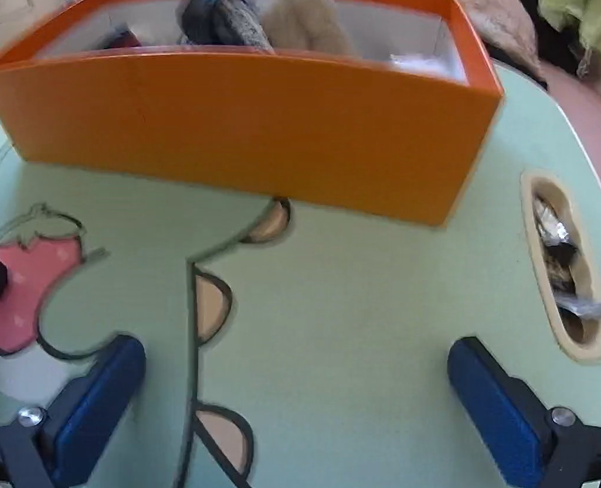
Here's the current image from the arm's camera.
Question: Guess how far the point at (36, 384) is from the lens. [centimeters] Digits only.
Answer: 10.3

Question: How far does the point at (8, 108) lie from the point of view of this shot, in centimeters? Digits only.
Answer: 13.0

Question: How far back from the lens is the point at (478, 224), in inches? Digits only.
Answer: 5.9

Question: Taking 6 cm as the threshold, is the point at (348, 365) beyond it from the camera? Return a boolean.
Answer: True

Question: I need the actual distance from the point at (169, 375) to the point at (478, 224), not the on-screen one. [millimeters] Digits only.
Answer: 141

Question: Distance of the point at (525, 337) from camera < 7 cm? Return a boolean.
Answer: False

